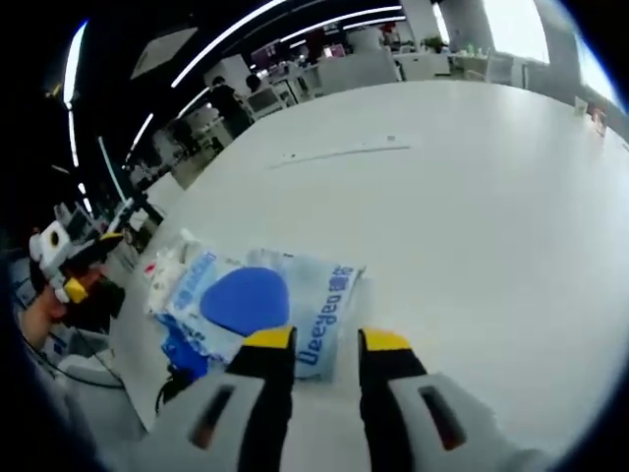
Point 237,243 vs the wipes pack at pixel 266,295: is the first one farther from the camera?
Yes
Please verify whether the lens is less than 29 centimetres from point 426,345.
Yes
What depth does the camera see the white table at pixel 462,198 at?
About 19.1 centimetres
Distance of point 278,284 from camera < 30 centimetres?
Yes
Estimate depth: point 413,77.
About 184.5 centimetres
